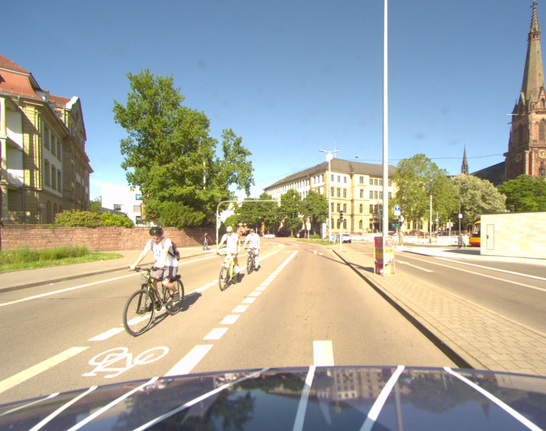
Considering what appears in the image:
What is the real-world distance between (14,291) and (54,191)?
34790 mm

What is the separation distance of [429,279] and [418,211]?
218ft

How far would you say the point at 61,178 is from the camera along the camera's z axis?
137 ft

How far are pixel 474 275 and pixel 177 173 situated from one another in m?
36.2

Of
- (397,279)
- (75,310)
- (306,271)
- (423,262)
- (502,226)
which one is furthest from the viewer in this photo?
(502,226)

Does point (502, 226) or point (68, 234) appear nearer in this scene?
point (502, 226)

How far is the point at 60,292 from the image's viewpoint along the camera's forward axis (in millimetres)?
9386

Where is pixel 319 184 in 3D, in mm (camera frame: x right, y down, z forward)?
(14368, -8917, 76629)

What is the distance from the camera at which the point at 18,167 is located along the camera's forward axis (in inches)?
1255

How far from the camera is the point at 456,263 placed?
12987 millimetres

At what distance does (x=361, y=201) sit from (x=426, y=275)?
2751 inches

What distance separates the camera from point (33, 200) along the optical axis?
105 feet

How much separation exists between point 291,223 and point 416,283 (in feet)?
232

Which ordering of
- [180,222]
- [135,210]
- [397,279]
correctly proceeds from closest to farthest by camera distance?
[397,279], [180,222], [135,210]

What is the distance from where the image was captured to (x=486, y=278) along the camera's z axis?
8475 mm

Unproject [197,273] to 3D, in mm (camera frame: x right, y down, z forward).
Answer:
(-3222, 2642, 12280)

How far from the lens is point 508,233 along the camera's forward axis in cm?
1429

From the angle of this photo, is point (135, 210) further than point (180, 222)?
Yes

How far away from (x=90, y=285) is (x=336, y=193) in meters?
69.4

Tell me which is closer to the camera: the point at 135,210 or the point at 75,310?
the point at 75,310

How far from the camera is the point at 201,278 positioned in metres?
10.9

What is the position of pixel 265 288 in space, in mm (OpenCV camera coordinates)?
(-140, 2309, 8208)

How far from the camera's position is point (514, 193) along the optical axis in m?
67.3
